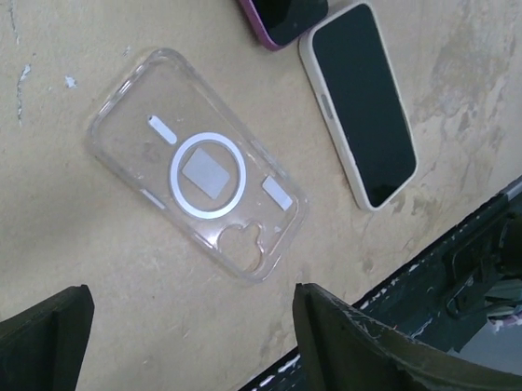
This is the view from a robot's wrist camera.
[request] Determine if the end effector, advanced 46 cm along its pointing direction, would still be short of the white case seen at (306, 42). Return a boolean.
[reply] false
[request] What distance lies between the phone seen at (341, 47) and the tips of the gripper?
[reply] 22.6 cm
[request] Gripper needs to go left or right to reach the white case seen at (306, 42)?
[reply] right
